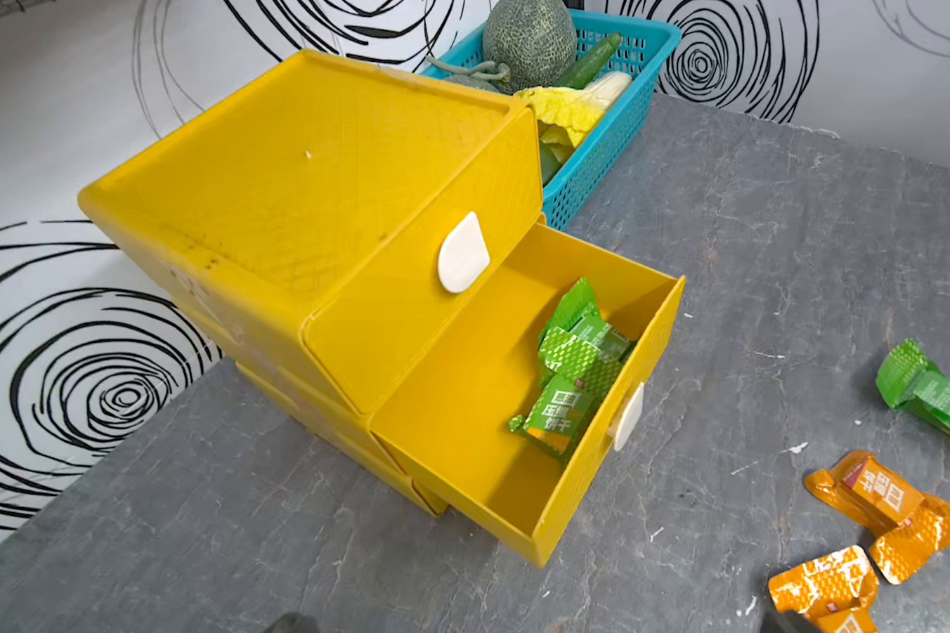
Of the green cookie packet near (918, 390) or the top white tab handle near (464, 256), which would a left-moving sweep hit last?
the top white tab handle
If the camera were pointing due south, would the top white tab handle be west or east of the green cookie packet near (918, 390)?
east
